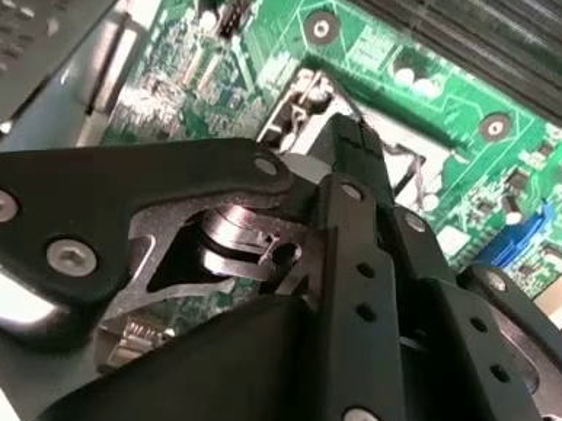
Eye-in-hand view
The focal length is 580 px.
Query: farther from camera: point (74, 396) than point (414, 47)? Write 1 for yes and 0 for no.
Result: 0
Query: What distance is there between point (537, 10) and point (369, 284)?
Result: 13.3 cm.
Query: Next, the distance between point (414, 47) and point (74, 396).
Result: 16.4 cm.
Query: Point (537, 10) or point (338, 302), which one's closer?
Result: Point (338, 302).
